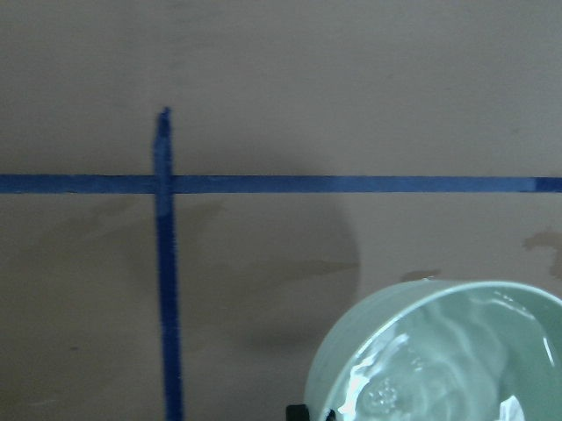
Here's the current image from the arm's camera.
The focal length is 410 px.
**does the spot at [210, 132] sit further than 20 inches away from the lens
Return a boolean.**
False

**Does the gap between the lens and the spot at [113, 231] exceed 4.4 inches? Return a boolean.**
True

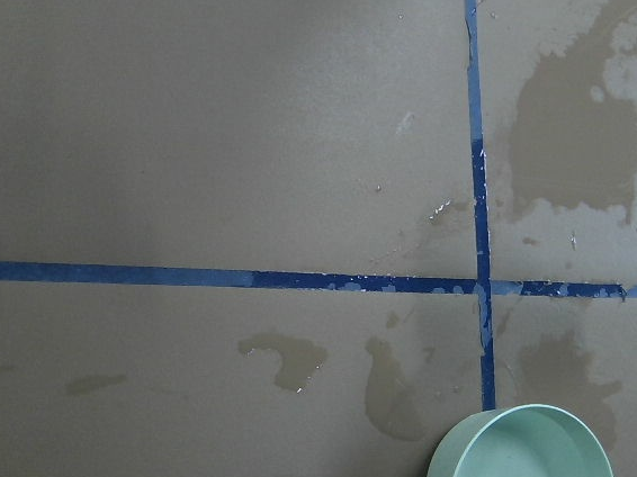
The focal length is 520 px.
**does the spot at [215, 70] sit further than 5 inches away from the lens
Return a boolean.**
True

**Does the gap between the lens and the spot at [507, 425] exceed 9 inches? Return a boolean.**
True

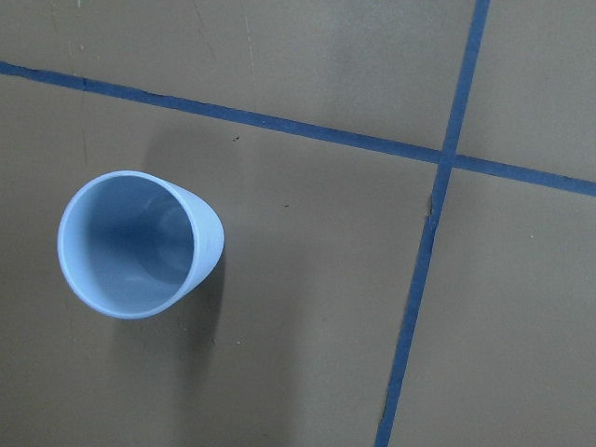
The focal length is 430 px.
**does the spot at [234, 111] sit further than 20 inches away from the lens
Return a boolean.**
False

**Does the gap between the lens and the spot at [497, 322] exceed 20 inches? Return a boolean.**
False

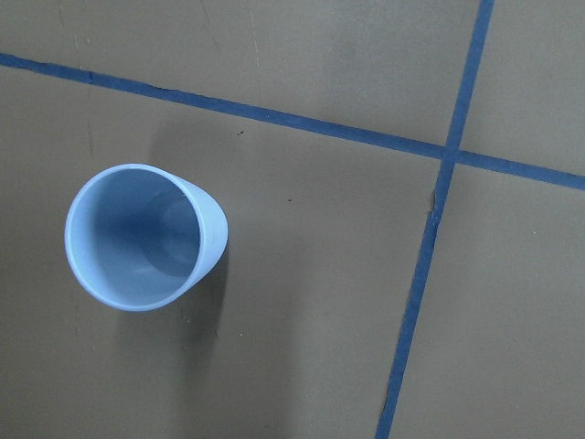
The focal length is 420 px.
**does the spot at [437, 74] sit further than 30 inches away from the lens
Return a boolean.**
False

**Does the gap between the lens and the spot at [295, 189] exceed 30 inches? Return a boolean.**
False

